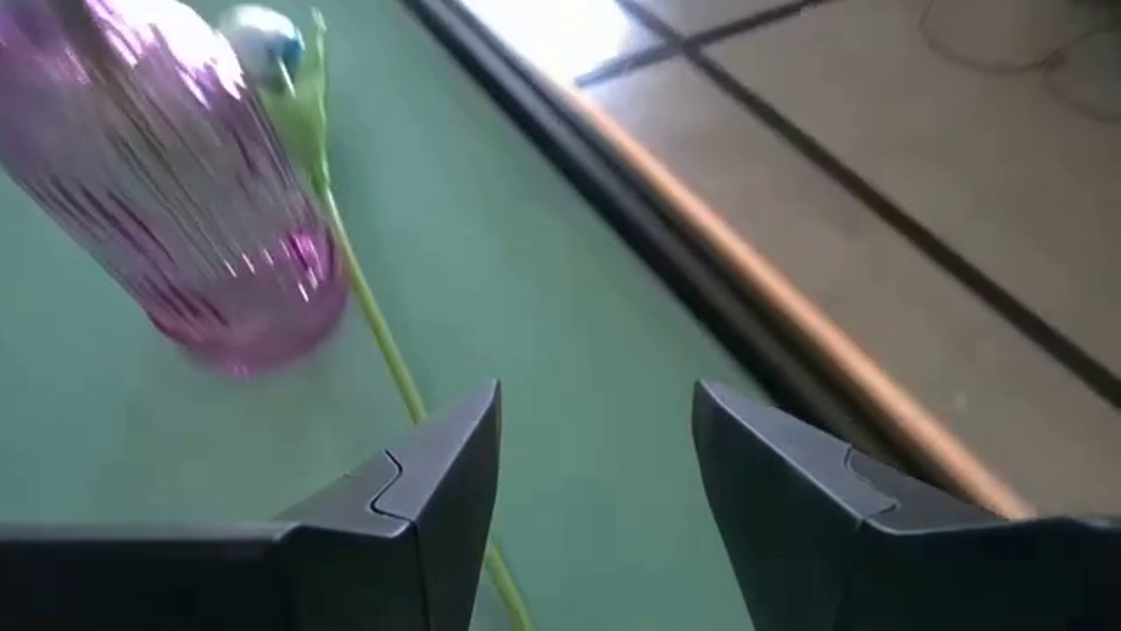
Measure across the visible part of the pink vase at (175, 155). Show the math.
Physical size ≈ 6.0 cm
Edges: (83, 246), (246, 87)
Size in the image = √((246 − 83)² + (246 − 87)²) = 228 px
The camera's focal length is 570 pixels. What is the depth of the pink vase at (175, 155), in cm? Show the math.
Distance from the camera = focal length × physical size ÷ size in the image = 570 × 6.0 ÷ 228 = 15.0 cm
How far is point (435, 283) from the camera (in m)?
0.22
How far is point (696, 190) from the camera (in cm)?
145.1
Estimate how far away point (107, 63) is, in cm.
12.5
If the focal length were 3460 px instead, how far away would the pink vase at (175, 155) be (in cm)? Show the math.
Distance from the camera = focal length × physical size ÷ size in the image = 3460 × 6.0 ÷ 228 = 91.1 cm
